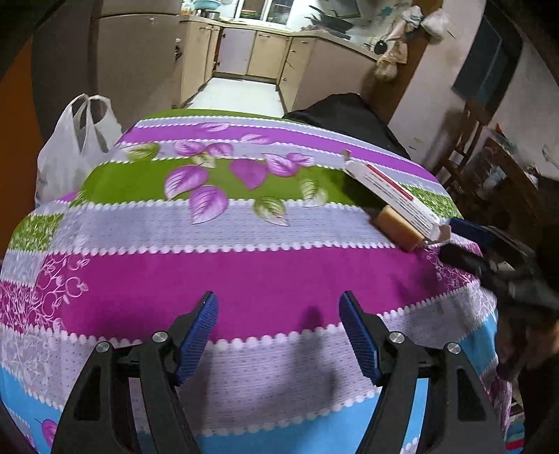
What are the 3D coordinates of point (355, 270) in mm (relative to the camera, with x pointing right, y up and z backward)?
(63, -28, -167)

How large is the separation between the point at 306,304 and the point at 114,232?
0.16 m

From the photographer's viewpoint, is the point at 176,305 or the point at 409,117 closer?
the point at 176,305

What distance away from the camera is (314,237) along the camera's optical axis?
0.581 ft

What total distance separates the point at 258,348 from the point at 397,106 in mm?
1484

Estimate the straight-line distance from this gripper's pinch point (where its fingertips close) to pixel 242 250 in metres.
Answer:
0.04

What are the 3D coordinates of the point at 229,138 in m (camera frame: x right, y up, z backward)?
(-0.061, 0.122, -0.240)

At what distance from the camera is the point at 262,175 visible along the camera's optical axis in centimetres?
20.9

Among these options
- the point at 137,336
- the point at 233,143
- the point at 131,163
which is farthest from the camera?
the point at 233,143

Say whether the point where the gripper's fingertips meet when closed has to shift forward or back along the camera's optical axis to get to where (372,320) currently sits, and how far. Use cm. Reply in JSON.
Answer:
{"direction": "back", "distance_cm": 4.2}

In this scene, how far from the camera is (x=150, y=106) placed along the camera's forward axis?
700mm

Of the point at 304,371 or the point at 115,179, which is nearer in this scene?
the point at 304,371

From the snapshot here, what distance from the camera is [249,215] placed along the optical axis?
175 millimetres

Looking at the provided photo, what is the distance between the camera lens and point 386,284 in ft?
0.55

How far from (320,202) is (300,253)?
0.213 ft

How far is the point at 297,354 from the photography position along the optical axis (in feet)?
0.39

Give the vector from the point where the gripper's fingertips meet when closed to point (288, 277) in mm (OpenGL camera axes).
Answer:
(7, 6, -20)

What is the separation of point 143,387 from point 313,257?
14.3cm

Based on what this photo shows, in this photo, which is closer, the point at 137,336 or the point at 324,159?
the point at 137,336

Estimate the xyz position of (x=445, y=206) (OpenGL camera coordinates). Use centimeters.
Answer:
(30.4, 5.6, -30.0)

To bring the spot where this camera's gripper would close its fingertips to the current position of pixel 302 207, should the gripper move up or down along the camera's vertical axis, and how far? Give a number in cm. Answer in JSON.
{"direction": "up", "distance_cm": 6.2}

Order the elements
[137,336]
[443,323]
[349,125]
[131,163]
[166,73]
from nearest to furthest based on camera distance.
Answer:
[137,336] → [443,323] → [131,163] → [166,73] → [349,125]

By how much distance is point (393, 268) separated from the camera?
18.0 cm

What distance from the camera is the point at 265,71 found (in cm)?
224.8

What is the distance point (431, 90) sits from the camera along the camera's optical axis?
0.88 meters

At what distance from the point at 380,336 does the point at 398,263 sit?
13.0 centimetres

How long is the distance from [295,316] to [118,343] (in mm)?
118
